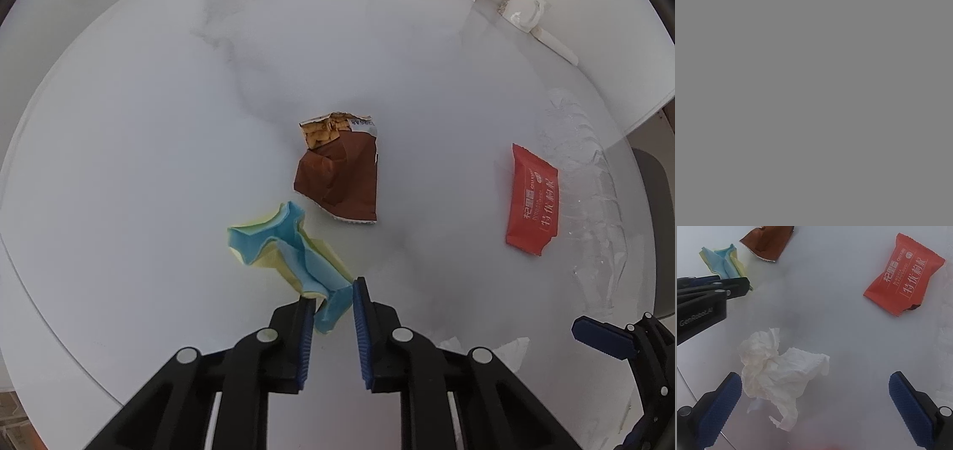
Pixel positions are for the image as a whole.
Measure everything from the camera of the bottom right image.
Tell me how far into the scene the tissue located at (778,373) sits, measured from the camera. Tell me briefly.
From where the picture was taken, the tissue located at (778,373) is about 12.7cm away.
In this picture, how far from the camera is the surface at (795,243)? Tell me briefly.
The surface at (795,243) sits 17.6cm from the camera.
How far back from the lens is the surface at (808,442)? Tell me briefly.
The range from the camera to the surface at (808,442) is 14.3cm.
